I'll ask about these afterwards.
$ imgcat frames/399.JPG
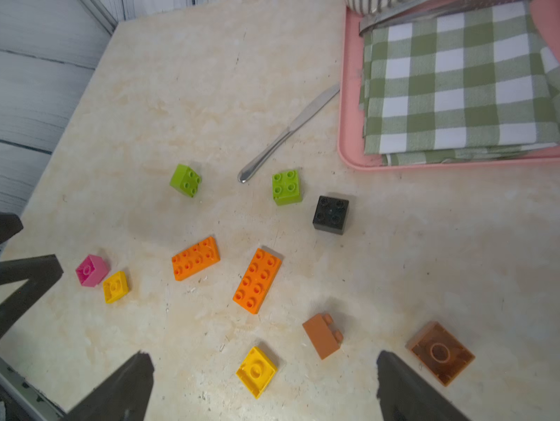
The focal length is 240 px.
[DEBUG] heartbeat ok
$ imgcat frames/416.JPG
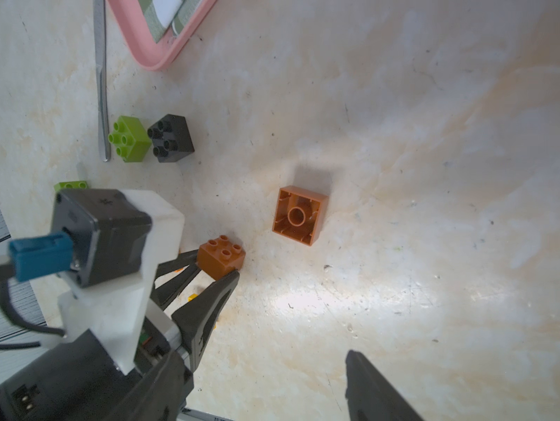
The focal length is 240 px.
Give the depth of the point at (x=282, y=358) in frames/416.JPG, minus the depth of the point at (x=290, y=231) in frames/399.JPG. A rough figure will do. -5cm
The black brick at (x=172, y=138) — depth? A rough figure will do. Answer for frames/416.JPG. ~20cm
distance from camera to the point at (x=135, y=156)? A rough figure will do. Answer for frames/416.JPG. ~24cm
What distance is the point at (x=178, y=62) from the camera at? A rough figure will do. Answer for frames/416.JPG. ~21cm
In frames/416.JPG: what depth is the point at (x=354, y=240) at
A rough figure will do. ~17cm
